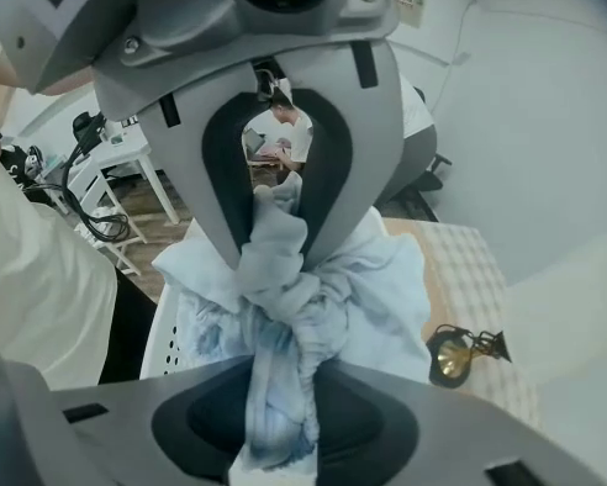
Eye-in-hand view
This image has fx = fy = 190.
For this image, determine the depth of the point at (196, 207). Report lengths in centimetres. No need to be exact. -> 7 centimetres.
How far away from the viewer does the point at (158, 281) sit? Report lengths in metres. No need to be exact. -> 1.17 metres.
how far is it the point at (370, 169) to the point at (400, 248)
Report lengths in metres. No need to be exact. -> 0.07 metres.
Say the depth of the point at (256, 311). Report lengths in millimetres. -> 100 millimetres.
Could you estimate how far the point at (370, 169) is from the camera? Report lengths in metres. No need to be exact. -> 0.07 metres.
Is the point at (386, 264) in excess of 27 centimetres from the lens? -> No.
